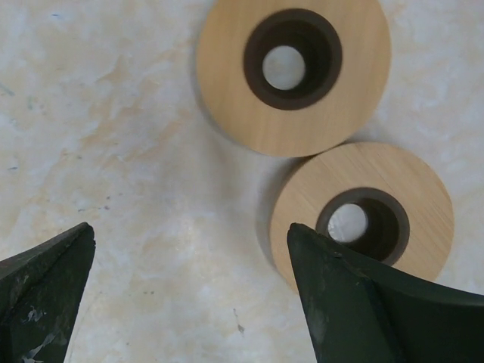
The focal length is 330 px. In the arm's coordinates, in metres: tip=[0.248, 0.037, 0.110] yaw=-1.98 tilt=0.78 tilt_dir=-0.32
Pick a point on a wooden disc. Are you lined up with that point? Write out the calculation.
Wooden disc: pixel (291, 122)
Going straight down, the gripper lands at: (206, 199)
Offset right in the picture ≈ 0.055 m
Offset up in the picture ≈ 0.053 m
Picture right, in the arm's axes = (cos(yaw), sin(yaw)) = (cos(-1.98), sin(-1.98)) = (-0.398, -0.917)
Picture up, in the arm's axes = (-sin(yaw), cos(yaw)) = (0.917, -0.398)
Move = offset right × picture right + offset up × picture up = 0.055 × (-0.398, -0.917) + 0.053 × (0.917, -0.398) = (0.027, -0.072) m
Goal = tip + move = (0.248, 0.037) + (0.027, -0.072) = (0.275, -0.035) m
Length of the move = √(0.027² + (-0.072)²) = 0.077 m
Lined up (within 0.02 m)? 0.077 ≥ 0.02, so no
